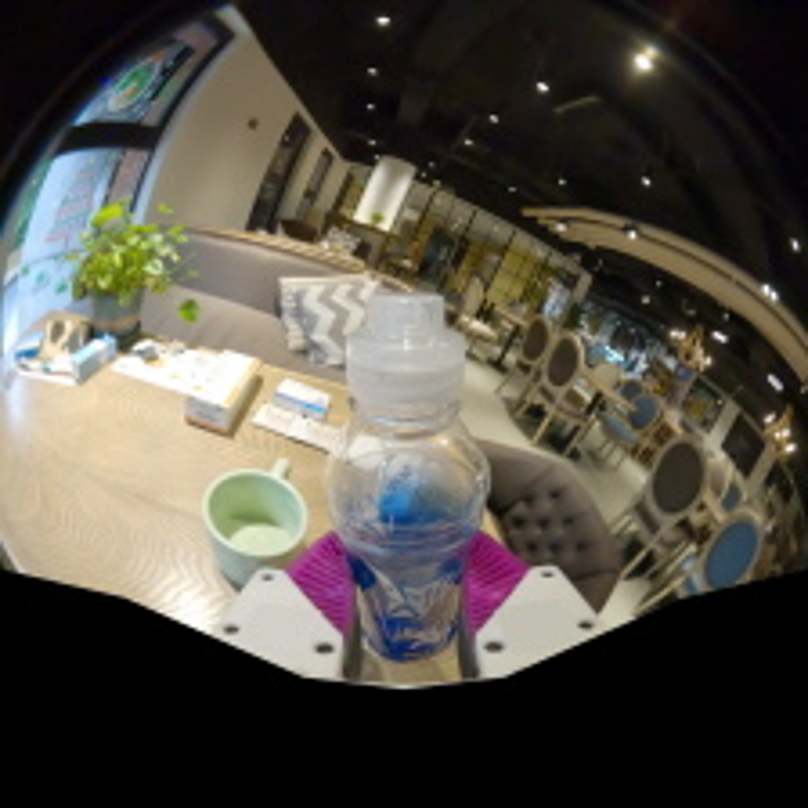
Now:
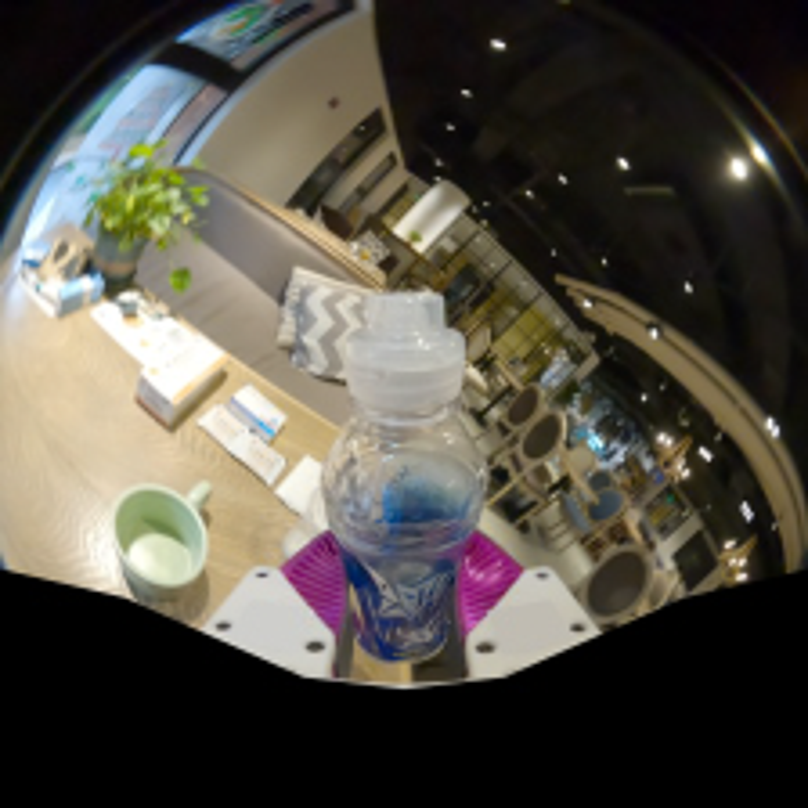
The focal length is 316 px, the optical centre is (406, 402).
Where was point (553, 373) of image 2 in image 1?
[553, 303]
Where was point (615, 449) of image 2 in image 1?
[635, 357]
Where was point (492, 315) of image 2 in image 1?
[476, 267]
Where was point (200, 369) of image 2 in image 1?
[239, 375]
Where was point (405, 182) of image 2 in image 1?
[348, 171]
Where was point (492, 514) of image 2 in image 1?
[540, 450]
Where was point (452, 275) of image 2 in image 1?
[425, 242]
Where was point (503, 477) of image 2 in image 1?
[539, 413]
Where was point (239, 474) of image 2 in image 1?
[307, 453]
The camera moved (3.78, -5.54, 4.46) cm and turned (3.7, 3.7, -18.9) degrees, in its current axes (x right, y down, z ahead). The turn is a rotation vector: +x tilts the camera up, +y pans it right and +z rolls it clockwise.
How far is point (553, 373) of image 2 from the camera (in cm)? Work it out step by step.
Same point in image 1: (553, 303)
Lens distortion: too large to triangulate
Depth ~ 614.5 cm
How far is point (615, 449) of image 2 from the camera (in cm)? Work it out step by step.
Same point in image 1: (635, 357)
Lens distortion: too large to triangulate
Depth ~ 520.6 cm
